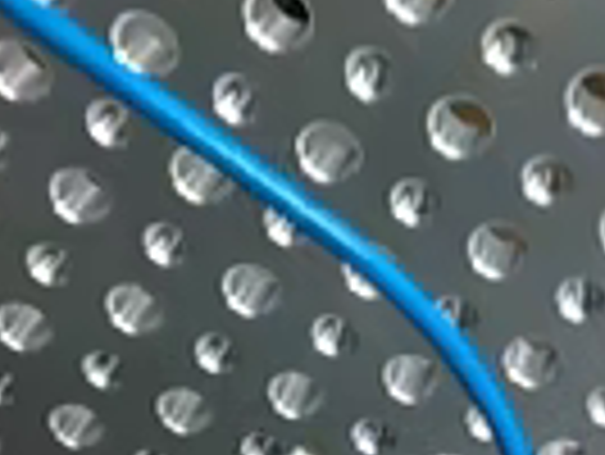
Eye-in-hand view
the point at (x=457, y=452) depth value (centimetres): 22.2
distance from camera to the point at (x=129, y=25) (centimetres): 20.0
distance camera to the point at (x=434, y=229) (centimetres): 20.2
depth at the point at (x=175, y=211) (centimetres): 21.3
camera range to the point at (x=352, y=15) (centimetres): 19.0
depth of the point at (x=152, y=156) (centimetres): 20.9
